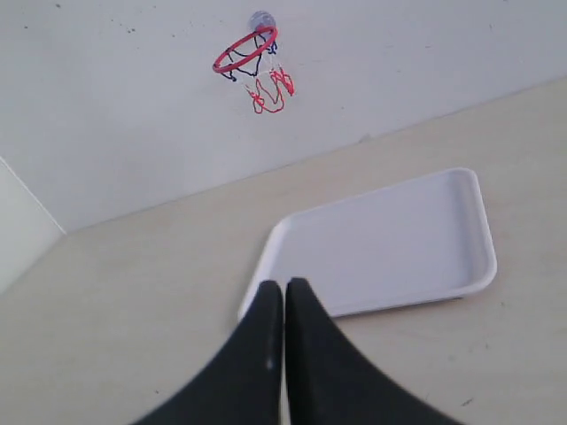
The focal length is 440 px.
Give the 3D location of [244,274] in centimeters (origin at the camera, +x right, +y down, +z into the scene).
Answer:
(-4.8, 10.2, 56.1)

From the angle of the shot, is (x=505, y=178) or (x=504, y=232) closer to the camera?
(x=504, y=232)

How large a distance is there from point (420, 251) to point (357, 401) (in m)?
0.394

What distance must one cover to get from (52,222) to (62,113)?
0.340 metres

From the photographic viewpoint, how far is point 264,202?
2.353 feet

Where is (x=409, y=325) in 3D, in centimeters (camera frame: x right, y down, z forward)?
(10.7, 11.0, 36.9)

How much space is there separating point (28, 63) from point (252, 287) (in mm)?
644

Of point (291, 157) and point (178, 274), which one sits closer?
point (178, 274)

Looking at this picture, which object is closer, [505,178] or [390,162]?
[505,178]

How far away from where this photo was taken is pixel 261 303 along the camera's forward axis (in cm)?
10.0

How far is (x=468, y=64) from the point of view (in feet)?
2.010

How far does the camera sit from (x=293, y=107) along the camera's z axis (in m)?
0.721

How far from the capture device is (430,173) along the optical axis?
551 mm

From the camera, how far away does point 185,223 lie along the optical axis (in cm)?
80.8

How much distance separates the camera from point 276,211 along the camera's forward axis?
0.668 m

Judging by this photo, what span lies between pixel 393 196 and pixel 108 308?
455 millimetres

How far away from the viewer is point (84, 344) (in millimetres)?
608

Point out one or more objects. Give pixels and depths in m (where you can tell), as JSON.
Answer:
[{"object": "hoop", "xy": [245, 51]}, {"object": "white tray", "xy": [461, 274], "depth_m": 0.387}]
